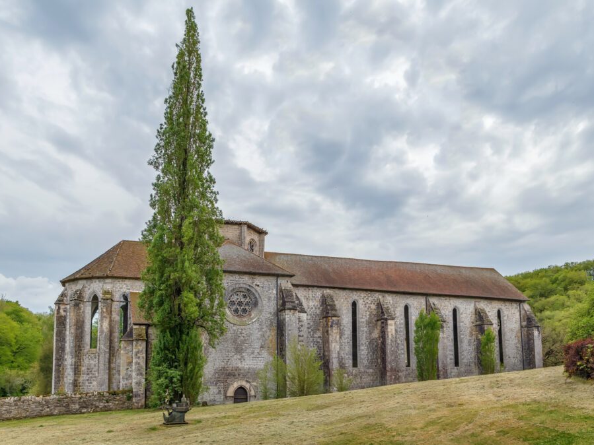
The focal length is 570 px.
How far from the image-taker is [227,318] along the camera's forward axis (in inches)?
1273

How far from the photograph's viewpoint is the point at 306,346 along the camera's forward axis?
1340 inches

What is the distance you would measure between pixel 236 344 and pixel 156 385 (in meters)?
8.20

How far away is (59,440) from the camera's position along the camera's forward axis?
1859 centimetres

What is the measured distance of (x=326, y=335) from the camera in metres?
35.2

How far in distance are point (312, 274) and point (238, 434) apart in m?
20.9

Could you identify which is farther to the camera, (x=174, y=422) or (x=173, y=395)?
(x=173, y=395)

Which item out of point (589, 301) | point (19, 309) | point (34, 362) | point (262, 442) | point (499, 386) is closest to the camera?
point (262, 442)

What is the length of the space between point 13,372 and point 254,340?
1210 inches

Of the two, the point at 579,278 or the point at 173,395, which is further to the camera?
the point at 579,278

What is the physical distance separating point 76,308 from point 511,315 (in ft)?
103

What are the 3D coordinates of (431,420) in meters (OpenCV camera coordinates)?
(3.83, 5.67, 16.36)

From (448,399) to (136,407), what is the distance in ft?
52.2

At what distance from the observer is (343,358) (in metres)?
36.8

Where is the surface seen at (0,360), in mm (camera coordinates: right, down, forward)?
(-28530, 13315, 54623)

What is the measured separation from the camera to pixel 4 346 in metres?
55.0

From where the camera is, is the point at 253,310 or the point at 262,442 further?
the point at 253,310

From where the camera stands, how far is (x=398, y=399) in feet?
67.6

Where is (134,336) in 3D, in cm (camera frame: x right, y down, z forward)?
(-823, 577, 2883)

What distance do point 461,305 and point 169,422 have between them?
89.3 ft

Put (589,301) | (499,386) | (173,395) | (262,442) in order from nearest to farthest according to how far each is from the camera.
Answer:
(262,442), (499,386), (173,395), (589,301)

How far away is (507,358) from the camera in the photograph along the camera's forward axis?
42.9 meters

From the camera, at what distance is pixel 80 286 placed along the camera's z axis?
3339 centimetres
